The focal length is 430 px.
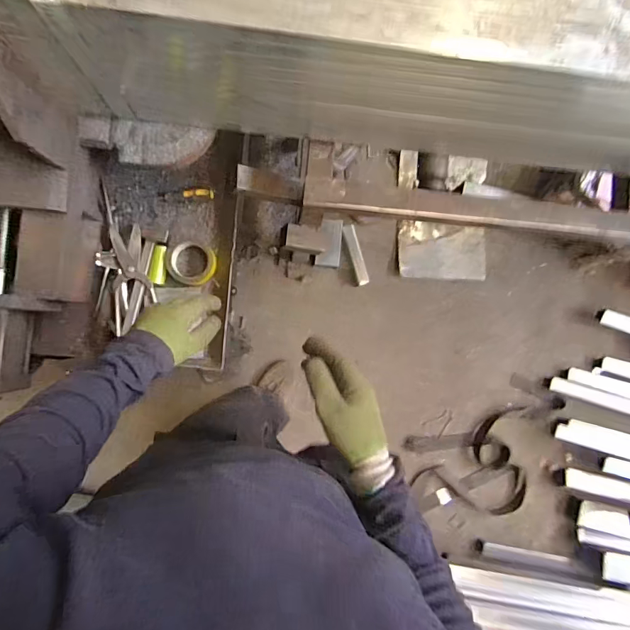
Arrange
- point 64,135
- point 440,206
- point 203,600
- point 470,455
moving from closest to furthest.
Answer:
1. point 203,600
2. point 64,135
3. point 440,206
4. point 470,455

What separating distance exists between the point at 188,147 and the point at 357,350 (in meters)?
0.89

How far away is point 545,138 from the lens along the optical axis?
1327mm

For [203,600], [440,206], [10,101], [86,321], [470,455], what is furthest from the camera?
[470,455]

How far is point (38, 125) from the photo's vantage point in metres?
0.63

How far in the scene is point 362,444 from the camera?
48.9cm

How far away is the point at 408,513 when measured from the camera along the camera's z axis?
46.3cm

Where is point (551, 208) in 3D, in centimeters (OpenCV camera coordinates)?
(77.6, -34.8, 139.5)

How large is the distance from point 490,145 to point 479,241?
0.34m

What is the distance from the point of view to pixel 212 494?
30.5cm

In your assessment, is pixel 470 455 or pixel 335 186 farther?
pixel 470 455

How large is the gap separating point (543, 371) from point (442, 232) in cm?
61.5

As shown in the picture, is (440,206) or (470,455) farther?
(470,455)

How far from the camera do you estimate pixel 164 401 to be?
51.90 inches

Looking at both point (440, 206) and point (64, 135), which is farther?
point (440, 206)

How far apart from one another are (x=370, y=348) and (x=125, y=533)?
126.9 centimetres

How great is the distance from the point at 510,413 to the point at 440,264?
1.933 ft

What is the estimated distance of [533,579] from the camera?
1580 millimetres

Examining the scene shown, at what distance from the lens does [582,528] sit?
1.53 metres

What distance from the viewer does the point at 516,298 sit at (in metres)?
1.52

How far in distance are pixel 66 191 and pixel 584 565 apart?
1.99m

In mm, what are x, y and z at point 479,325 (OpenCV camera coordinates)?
(580, 36, 1494)

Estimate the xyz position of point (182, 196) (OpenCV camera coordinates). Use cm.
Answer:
(-29.8, -26.6, 96.0)
